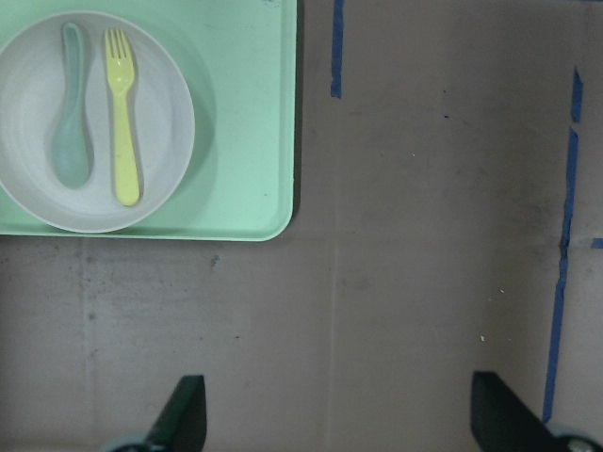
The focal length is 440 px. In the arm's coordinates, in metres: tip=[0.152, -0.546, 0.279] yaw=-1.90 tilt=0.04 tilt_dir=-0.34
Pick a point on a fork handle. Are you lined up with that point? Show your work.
Fork handle: at (124, 157)
Spot straight below the gripper: (316, 268)
Offset right in the picture ~ -0.183 m
Offset up in the picture ~ 0.113 m
Picture right, in the arm's axes = (cos(yaw), sin(yaw)) = (cos(-1.90), sin(-1.90)) = (-0.323, -0.946)
Picture up, in the arm's axes = (-sin(yaw), cos(yaw)) = (0.946, -0.323)
Move = offset right * picture right + offset up * picture up = -0.183 * (-0.323, -0.946) + 0.113 * (0.946, -0.323) = (0.166, 0.137) m
Target = tip + move = (0.152, -0.546) + (0.166, 0.137) = (0.318, -0.409) m
Distance to move = sqrt(0.166**2 + 0.137**2) = 0.215 m
Lined up (within 0.02 m)? 0.215 >= 0.02, so no
